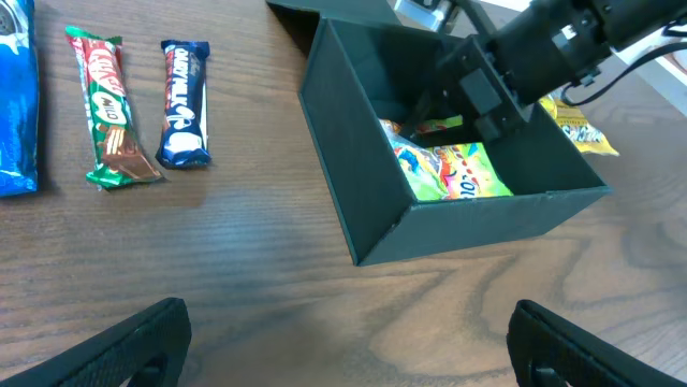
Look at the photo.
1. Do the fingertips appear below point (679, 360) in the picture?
No.
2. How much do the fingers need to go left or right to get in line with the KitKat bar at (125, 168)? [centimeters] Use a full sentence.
In the left-right direction, the KitKat bar at (125, 168) is displaced from the claw by 13.1 cm left.
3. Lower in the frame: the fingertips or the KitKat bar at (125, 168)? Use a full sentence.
The fingertips are lower in the frame.
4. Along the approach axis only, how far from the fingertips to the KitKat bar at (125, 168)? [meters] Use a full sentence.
Along the gripper's pointing direction, the KitKat bar at (125, 168) lies ahead of the fingertips by 0.121 m.
